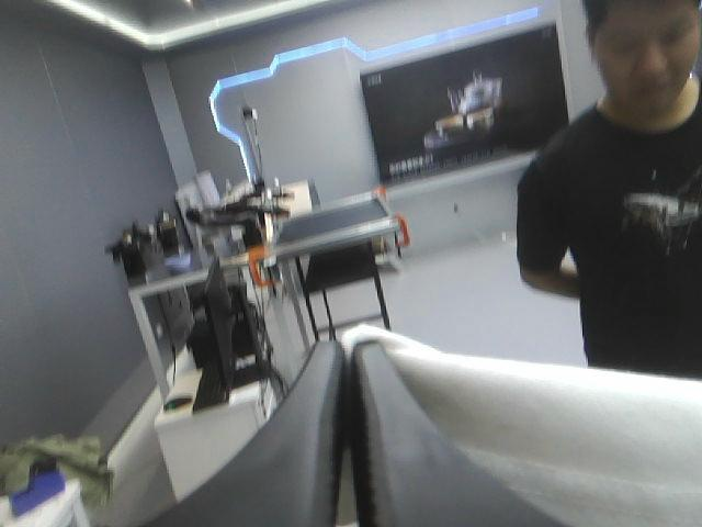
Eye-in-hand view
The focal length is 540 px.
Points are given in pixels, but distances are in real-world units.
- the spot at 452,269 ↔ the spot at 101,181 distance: 9.8 feet
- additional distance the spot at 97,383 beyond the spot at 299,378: 10.7 feet
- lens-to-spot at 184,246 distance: 11.0 feet
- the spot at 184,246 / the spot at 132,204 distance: 4.5 feet
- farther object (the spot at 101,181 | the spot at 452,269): The spot at 452,269
